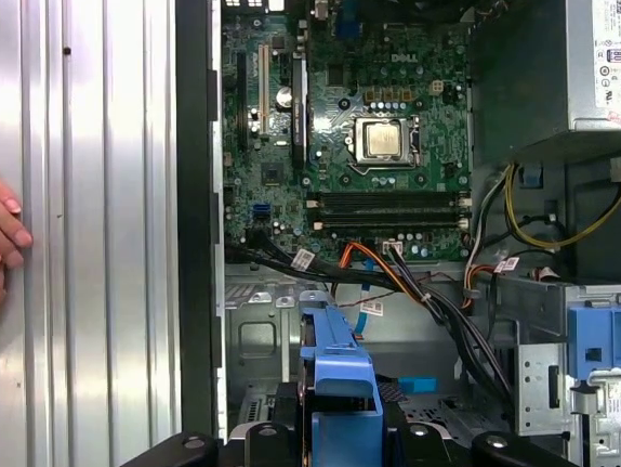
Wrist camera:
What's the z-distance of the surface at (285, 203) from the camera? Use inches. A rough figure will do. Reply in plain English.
From the viewpoint of this photo, the surface at (285, 203) is 17 in away.

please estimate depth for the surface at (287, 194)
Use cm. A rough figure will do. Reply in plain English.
Looking through the camera, the surface at (287, 194) is about 42 cm away.

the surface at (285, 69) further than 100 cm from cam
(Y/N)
N

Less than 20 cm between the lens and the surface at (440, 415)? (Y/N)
N

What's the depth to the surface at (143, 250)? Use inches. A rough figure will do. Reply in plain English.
From where the picture was taken, the surface at (143, 250) is about 17 in away.

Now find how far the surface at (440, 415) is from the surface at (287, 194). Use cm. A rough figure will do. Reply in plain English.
distance from the surface at (287, 194) to the surface at (440, 415) is roughly 26 cm

